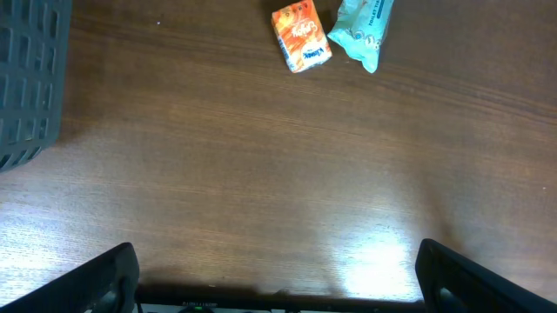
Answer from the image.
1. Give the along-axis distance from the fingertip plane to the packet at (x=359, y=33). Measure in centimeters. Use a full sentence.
The along-axis distance from the fingertips to the packet at (x=359, y=33) works out to 29.6 cm.
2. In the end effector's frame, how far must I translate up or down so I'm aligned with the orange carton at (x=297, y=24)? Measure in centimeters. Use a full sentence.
In gripper coordinates, the vertical correction needed to align with the orange carton at (x=297, y=24) is 6.6 cm up.
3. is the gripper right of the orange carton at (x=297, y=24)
No
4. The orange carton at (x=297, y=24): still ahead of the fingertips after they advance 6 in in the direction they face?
Yes
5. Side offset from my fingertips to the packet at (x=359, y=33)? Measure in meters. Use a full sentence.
Lining my fingers up with the packet at (x=359, y=33) takes a sideways move of 0.095 m right.
